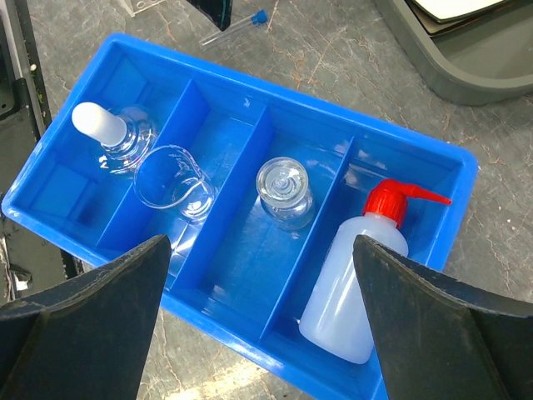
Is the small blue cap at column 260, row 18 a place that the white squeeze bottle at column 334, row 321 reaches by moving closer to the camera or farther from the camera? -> farther
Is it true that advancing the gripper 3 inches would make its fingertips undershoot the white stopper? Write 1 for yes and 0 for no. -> 1
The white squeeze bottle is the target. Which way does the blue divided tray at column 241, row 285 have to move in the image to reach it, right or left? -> right
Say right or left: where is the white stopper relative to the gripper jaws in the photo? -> left
